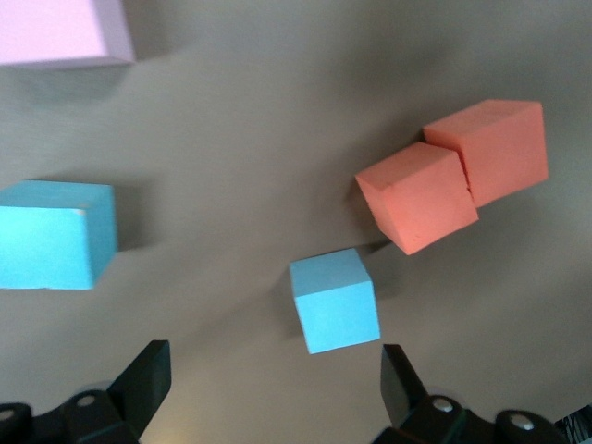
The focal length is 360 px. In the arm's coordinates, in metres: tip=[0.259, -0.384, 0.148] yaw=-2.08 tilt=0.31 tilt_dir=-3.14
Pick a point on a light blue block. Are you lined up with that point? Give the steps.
Light blue block: pixel (58, 230)
Where the gripper would land: (257, 234)
Gap right in the image ≈ -0.128 m
Gap up in the image ≈ 0.036 m
Image right, in the arm's axes = (cos(yaw), sin(yaw)) = (cos(-2.08), sin(-2.08)) = (-0.487, -0.873)
Image up, in the arm's axes = (-sin(yaw), cos(yaw)) = (0.873, -0.487)
Move = gap right × image right + gap up × image up = -0.128 × (-0.487, -0.873) + 0.036 × (0.873, -0.487) = (0.094, 0.094) m
New position = tip + move = (0.259, -0.384) + (0.094, 0.094) = (0.353, -0.290) m
Length of the move = √(0.094² + 0.094²) = 0.133 m
Lined up (within 0.02 m)? 0.133 ≥ 0.02, so no
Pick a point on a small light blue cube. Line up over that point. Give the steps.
Small light blue cube: pixel (331, 284)
Where the gripper would land: (257, 234)
Gap right in the image ≈ 0.054 m
Gap up in the image ≈ -0.026 m
Image right, in the arm's axes = (cos(yaw), sin(yaw)) = (cos(-2.08), sin(-2.08)) = (-0.487, -0.873)
Image up, in the arm's axes = (-sin(yaw), cos(yaw)) = (0.873, -0.487)
Move = gap right × image right + gap up × image up = 0.054 × (-0.487, -0.873) + (-0.026) × (0.873, -0.487) = (-0.049, -0.034) m
New position = tip + move = (0.259, -0.384) + (-0.049, -0.034) = (0.210, -0.418) m
Length of the move = √((-0.049)² + (-0.034)²) = 0.060 m
Lined up already (within 0.02 m)? 0.060 ≥ 0.02, so no
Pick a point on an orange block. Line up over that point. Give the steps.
Orange block: pixel (496, 136)
Where the gripper would land: (257, 234)
Gap right in the image ≈ 0.170 m
Gap up in the image ≈ 0.085 m
Image right, in the arm's axes = (cos(yaw), sin(yaw)) = (cos(-2.08), sin(-2.08)) = (-0.487, -0.873)
Image up, in the arm's axes = (-sin(yaw), cos(yaw)) = (0.873, -0.487)
Move = gap right × image right + gap up × image up = 0.170 × (-0.487, -0.873) + 0.085 × (0.873, -0.487) = (-0.009, -0.190) m
New position = tip + move = (0.259, -0.384) + (-0.009, -0.190) = (0.250, -0.574) m
Length of the move = √((-0.009)² + (-0.190)²) = 0.190 m
Lined up already (within 0.02 m)? 0.190 ≥ 0.02, so no
